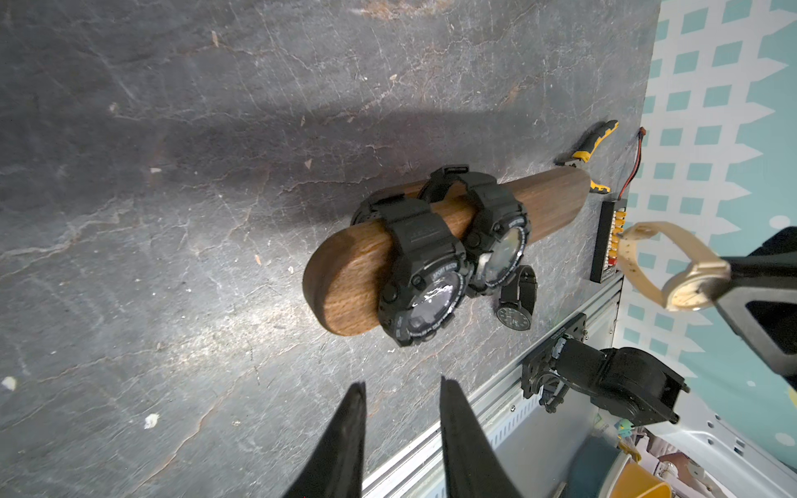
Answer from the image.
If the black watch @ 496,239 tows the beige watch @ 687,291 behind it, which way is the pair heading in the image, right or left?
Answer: Left
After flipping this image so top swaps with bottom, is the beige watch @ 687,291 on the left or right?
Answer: Right
